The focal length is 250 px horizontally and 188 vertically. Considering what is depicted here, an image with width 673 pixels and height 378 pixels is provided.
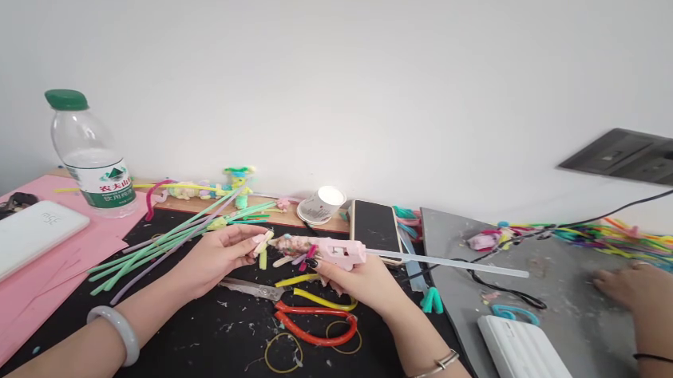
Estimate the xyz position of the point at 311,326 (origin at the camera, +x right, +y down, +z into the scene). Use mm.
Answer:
(-29, 215, 287)

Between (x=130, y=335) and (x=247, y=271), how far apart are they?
15.5 centimetres

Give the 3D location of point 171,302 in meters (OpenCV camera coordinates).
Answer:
(-0.159, 0.148, 0.212)

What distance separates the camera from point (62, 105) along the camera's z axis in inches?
7.95

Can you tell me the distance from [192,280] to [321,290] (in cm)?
17.7

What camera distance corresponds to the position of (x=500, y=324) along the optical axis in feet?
1.150

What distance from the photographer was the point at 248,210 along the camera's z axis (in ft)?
1.388

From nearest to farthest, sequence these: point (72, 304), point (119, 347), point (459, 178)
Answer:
point (119, 347) < point (72, 304) < point (459, 178)

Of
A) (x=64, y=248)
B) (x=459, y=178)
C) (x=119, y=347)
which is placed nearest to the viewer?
(x=119, y=347)

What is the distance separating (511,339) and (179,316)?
0.383 metres

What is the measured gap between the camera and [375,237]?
42.2cm

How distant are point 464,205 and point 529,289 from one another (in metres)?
0.220

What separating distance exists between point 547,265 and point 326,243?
461 mm

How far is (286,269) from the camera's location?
1.124ft

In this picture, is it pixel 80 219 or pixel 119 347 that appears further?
pixel 80 219

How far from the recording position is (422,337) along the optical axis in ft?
0.871

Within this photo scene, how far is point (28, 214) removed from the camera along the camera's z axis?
236mm

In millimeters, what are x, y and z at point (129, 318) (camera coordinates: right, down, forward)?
(-185, 156, 186)

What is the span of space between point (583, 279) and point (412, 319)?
0.406m

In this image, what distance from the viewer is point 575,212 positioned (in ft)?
1.993

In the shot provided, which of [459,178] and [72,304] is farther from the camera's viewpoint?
[459,178]

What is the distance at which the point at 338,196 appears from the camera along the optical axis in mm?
427
